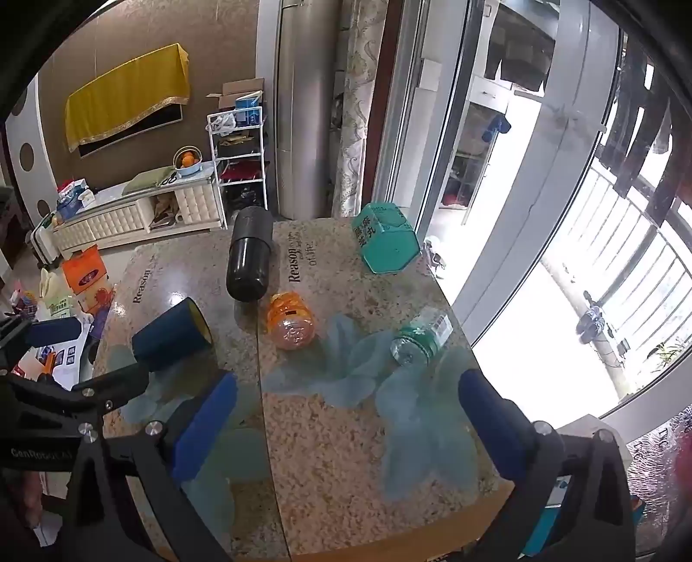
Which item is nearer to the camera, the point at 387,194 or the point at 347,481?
the point at 347,481

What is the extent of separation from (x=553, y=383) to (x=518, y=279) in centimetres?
115.3

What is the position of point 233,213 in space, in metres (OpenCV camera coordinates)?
(-0.821, -0.579, 1.698)

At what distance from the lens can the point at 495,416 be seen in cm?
7.5

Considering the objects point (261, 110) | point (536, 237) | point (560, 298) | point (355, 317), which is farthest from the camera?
point (560, 298)

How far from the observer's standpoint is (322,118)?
1316 millimetres

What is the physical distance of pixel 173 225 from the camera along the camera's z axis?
1.546m

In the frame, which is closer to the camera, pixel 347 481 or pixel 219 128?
pixel 347 481

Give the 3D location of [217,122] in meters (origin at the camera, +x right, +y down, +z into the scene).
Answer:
(-0.751, -0.987, 1.147)

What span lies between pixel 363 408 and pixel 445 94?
1057 mm

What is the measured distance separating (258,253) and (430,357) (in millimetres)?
300

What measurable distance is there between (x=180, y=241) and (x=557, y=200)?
86.9 cm

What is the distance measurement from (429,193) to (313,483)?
1.116m

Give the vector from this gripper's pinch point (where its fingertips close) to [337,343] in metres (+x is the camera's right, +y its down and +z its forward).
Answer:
(-0.017, 0.035, 0.257)

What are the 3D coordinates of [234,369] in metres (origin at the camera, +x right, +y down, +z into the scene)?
(-0.161, 0.105, 0.339)

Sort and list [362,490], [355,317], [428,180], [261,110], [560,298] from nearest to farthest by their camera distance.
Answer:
1. [362,490]
2. [355,317]
3. [428,180]
4. [261,110]
5. [560,298]

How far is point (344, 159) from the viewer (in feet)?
4.676

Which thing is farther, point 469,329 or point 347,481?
point 469,329

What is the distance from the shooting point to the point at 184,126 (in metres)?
1.330

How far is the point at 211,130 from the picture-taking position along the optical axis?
1166 mm

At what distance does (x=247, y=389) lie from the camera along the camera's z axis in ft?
1.063

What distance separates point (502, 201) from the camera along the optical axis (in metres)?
1.896

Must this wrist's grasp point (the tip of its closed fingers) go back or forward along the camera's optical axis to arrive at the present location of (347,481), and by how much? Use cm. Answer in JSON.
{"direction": "forward", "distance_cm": 13.1}

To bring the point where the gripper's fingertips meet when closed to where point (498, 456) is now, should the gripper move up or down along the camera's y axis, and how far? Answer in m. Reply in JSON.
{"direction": "down", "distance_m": 0.019}

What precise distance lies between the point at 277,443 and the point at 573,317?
7.453 ft

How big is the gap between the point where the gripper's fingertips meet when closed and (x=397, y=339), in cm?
22.8

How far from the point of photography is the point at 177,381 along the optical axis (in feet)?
1.025
